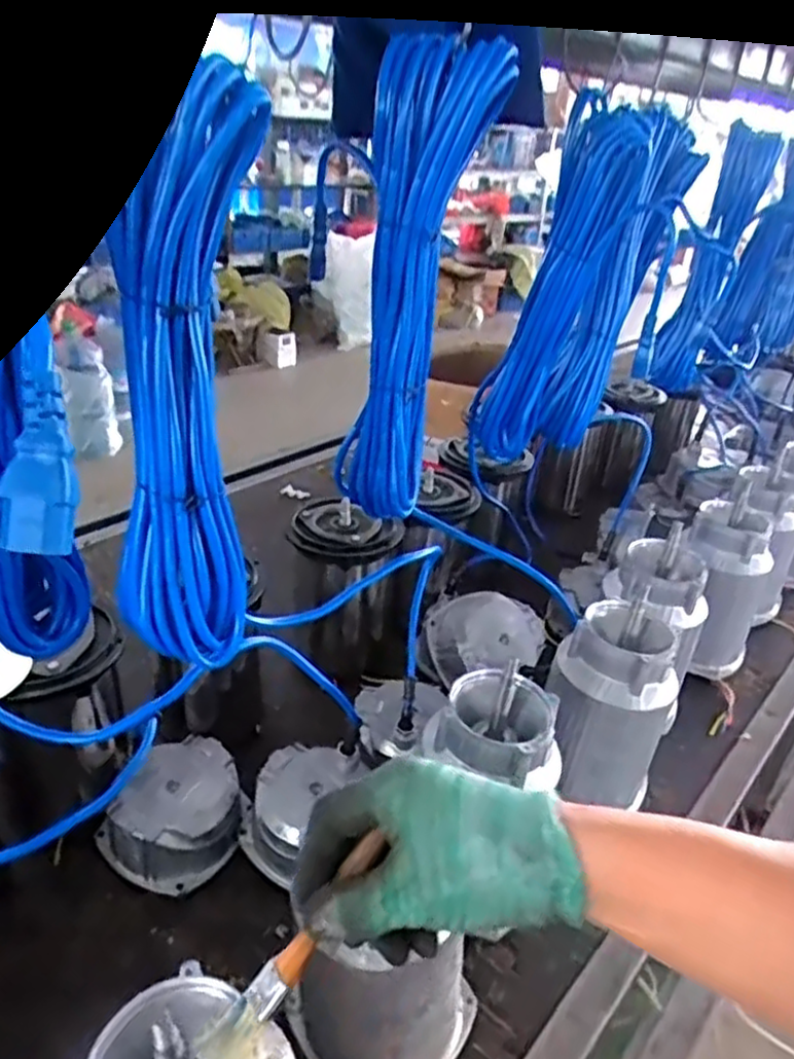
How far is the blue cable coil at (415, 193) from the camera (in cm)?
58.1
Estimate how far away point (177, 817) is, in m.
0.67
